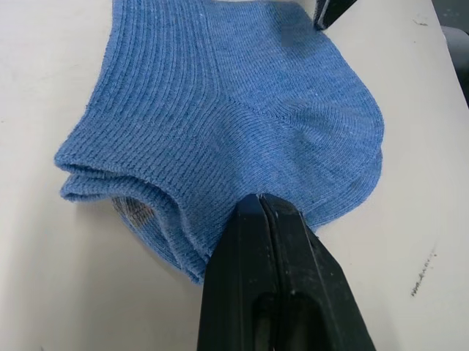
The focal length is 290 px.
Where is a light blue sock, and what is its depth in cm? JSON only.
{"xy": [223, 102], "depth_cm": 10.6}
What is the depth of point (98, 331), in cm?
8.6
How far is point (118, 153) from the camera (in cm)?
7.6
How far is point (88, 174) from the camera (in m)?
0.075
